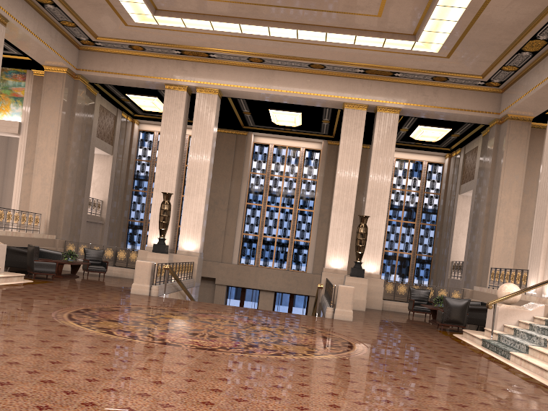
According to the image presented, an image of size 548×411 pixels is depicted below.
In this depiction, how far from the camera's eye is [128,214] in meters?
28.0

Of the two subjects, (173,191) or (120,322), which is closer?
(120,322)

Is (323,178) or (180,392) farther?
(323,178)

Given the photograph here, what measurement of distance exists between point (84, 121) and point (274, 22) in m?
8.34

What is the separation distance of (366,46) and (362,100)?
2.59m

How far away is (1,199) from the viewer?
28.5m

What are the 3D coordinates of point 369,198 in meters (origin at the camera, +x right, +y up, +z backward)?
(3.01, 0.21, -20.25)

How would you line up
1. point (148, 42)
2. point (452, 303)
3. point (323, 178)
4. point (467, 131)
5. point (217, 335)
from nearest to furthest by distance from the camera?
point (217, 335) < point (452, 303) < point (148, 42) < point (467, 131) < point (323, 178)

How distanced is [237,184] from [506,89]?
462 inches

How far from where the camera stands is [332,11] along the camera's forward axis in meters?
16.1

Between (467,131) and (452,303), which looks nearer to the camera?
(452,303)

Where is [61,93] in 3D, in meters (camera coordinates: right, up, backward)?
(-6.69, 3.49, -20.30)

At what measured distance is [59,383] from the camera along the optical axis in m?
5.47

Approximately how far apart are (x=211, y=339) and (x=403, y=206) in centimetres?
1939

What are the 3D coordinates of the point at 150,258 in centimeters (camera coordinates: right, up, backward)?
(-368, -157, -1885)

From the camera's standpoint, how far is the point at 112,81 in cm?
2146

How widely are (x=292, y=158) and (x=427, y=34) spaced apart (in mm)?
11975

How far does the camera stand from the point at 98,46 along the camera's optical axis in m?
20.8

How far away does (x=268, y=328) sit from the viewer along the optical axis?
37.7 ft

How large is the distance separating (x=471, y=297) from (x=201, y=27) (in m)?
11.3

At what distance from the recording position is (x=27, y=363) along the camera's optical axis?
613 cm

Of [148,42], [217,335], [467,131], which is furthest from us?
[467,131]

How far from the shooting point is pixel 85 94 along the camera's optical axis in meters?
21.7
